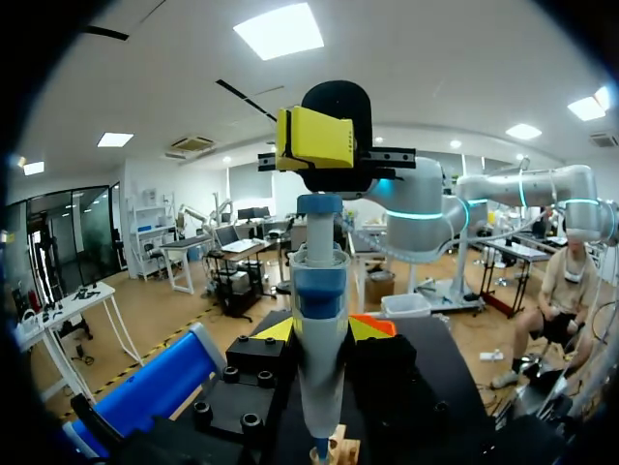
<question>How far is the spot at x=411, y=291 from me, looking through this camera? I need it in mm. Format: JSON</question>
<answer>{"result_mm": 1894}</answer>
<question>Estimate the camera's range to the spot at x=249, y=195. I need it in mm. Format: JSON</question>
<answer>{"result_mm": 5743}</answer>
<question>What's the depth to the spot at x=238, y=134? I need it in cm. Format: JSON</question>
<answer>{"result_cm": 333.1}</answer>
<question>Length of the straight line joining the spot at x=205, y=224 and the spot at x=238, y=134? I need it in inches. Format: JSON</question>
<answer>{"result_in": 79.4}</answer>
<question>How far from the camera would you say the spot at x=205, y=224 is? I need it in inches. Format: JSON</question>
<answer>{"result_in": 97.2}</answer>
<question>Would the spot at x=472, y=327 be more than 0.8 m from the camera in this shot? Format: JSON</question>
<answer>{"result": true}</answer>
